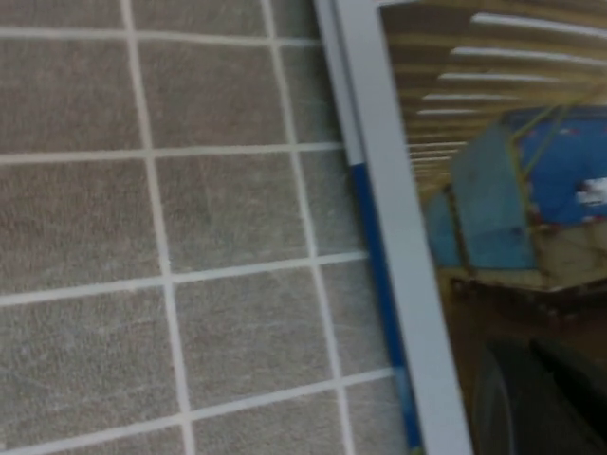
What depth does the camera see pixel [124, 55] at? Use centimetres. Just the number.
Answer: 21.1
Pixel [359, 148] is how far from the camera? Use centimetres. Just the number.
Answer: 23.3
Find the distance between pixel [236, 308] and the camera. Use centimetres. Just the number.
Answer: 20.2
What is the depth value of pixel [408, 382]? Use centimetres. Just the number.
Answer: 22.0
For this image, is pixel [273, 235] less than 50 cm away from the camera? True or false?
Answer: true
